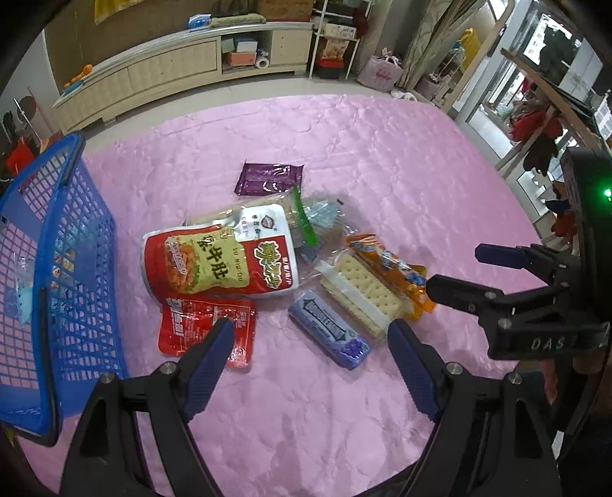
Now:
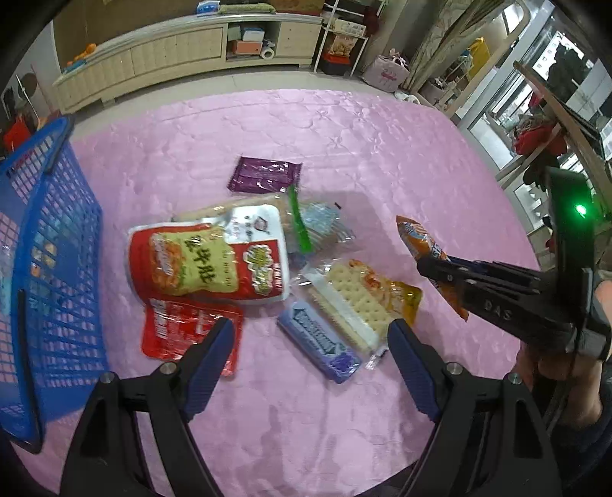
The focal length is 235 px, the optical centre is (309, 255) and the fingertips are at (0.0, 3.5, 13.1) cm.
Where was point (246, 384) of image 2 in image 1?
[261, 375]
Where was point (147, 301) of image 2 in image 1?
[163, 301]
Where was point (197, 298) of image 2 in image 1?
[211, 295]
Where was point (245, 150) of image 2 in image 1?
[248, 156]
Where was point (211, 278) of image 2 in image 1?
[224, 274]
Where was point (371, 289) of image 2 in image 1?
[379, 276]
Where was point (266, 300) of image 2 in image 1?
[277, 292]
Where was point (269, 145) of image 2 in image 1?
[271, 150]
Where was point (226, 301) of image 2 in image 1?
[239, 296]
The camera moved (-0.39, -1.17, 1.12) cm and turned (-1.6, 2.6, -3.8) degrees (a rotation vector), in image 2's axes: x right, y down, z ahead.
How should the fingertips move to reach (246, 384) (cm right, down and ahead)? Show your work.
Match in image 1: (261, 375)
Lens distortion: too large to triangulate
Estimated depth ≈ 16.1 cm
Right of the camera ≈ -4.9 cm
Down from the camera ≈ 10.2 cm
From the fingertips = (right, down, depth) − fingertips = (-4.9, 10.2, 16.1) − (0.0, 3.5, 13.1) = (-4.9, 6.7, 3.0) cm
Between the fingers? no
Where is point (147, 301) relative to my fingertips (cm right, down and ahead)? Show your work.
Match in image 1: (163, 301)
Lens distortion: too large to triangulate
Estimated depth ≈ 15.9 cm
Right of the camera ≈ -13.6 cm
Down from the camera ≈ 3.8 cm
From the fingertips = (right, down, depth) − fingertips = (-13.6, 3.8, 15.9) − (0.0, 3.5, 13.1) = (-13.6, 0.3, 2.8) cm
Between the fingers? no
